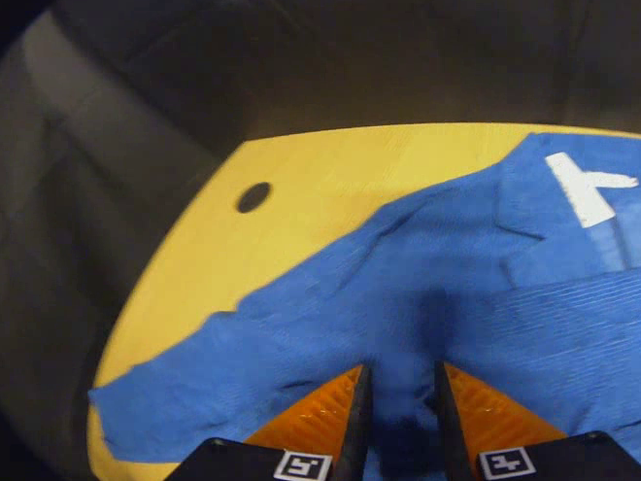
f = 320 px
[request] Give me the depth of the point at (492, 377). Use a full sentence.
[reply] The depth of the point at (492, 377) is 152 millimeters.
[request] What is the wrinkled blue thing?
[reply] It is a piece of blue fabric, possibly a garment.
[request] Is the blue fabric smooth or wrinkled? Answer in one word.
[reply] Wrinkled
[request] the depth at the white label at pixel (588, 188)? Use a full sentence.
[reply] The camera depth at the white label at pixel (588, 188) is 210 millimeters.
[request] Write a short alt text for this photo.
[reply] A gripper with orange fingers reaches over rumpled blue fabric on a yellow surface.
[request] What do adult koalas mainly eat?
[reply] Eucalyptus leaves
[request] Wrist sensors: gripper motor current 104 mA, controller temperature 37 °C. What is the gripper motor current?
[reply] 104 mA
